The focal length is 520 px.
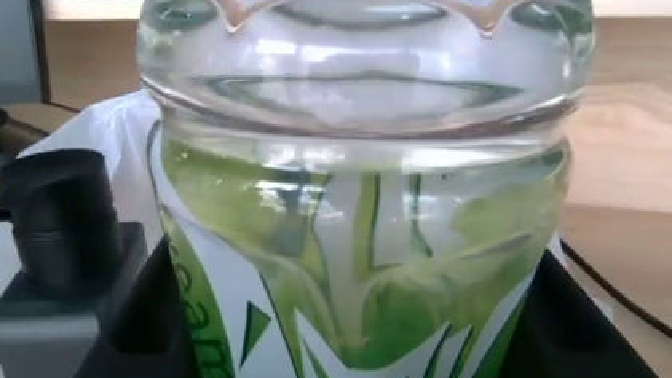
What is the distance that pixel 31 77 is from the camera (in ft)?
1.293

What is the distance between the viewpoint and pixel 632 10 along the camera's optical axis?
1.167 ft

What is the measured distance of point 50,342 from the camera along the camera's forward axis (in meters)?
0.128

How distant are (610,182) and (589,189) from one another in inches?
0.63

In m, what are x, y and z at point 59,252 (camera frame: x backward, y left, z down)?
(-0.136, 0.075, 0.017)

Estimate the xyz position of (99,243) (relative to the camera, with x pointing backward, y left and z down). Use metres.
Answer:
(-0.144, 0.067, 0.016)

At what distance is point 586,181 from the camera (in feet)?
1.488

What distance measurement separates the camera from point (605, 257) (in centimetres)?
36.5

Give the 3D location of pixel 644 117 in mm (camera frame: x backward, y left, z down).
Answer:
(-427, -240, -56)

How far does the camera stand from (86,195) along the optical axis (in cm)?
14.0

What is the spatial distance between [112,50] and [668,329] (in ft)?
1.677

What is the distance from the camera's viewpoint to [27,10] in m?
0.385

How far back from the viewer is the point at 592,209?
435mm

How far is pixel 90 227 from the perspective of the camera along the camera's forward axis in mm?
141
